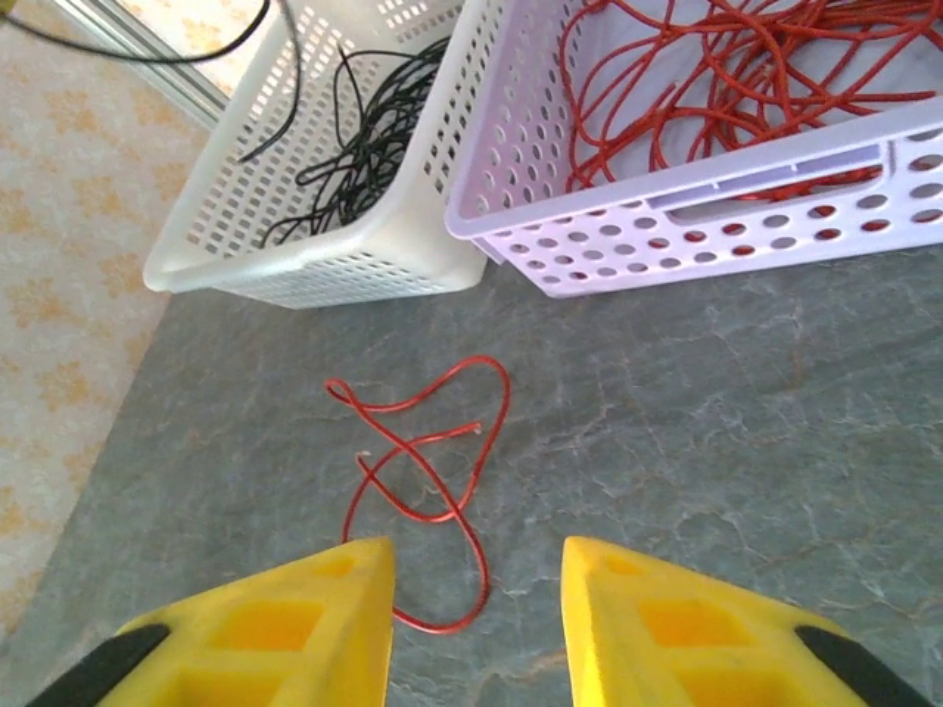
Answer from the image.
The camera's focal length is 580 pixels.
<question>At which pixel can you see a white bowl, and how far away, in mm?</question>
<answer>I don't see a white bowl.</answer>
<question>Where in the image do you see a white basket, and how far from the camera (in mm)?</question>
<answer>324,236, 265 millimetres</answer>
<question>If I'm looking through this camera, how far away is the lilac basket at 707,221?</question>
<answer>The camera is separated from the lilac basket at 707,221 by 213 millimetres.</answer>
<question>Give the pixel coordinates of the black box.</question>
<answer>I don't see the black box anywhere in the frame.</answer>
